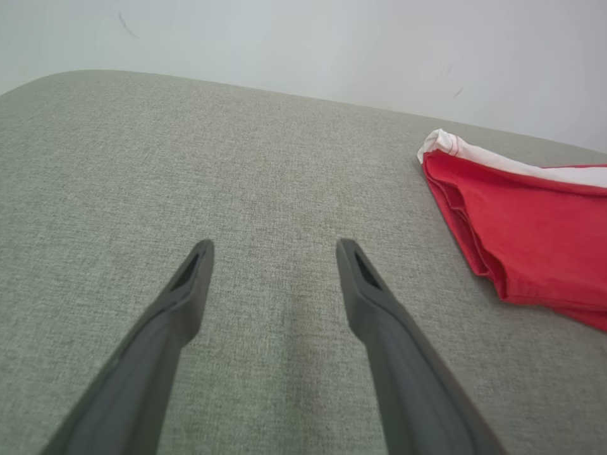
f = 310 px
nearer of point (559, 412) and point (31, 47)	point (559, 412)
nearer of point (537, 74) and point (107, 268)	point (107, 268)
nearer of point (33, 370) and point (437, 230)	point (33, 370)
point (503, 179) depth estimate	24.9 centimeters
distance from point (33, 370) to point (559, 412)	23.1 centimeters
measured distance point (537, 74) to point (437, 230)	51.9 centimeters
point (31, 47) / point (503, 179) distance	70.5 centimeters
